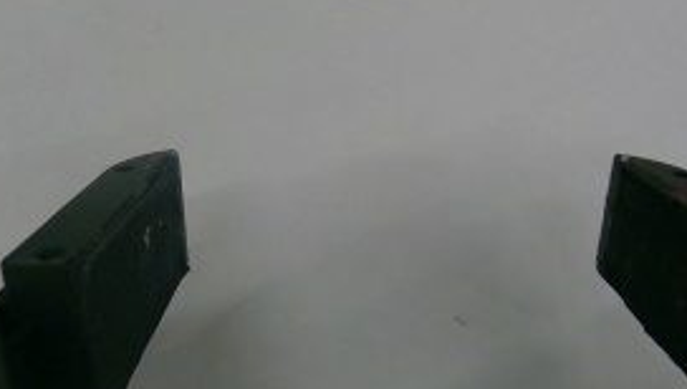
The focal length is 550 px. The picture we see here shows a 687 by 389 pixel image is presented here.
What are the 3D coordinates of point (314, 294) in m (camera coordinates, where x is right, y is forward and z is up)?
(-0.008, 0.152, -0.027)

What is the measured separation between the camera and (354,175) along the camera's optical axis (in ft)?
0.565

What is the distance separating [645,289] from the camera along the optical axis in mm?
93

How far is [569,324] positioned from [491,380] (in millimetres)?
28

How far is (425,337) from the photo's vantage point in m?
0.148

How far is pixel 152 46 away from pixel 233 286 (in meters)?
0.099

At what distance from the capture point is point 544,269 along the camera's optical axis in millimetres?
159

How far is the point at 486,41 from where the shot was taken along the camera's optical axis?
20.7cm

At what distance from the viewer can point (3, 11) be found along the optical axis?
0.194 m

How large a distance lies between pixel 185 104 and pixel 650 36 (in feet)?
0.593

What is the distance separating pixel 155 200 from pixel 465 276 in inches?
3.93

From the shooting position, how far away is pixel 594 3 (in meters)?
0.222

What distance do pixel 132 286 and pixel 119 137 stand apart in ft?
0.355

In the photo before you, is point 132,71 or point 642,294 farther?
point 132,71

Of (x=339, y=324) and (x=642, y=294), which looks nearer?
(x=642, y=294)

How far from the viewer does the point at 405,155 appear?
0.177 metres

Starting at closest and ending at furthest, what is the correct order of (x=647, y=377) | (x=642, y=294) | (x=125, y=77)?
(x=642, y=294)
(x=647, y=377)
(x=125, y=77)

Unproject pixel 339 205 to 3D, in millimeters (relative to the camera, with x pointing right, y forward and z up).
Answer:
(-1, 167, -3)

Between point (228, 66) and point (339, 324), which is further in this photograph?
point (228, 66)

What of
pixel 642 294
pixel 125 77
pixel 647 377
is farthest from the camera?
pixel 125 77

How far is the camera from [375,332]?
148 millimetres

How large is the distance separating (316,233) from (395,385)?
0.046 meters

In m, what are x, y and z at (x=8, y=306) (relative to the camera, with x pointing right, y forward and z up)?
(-0.039, 0.064, -0.013)
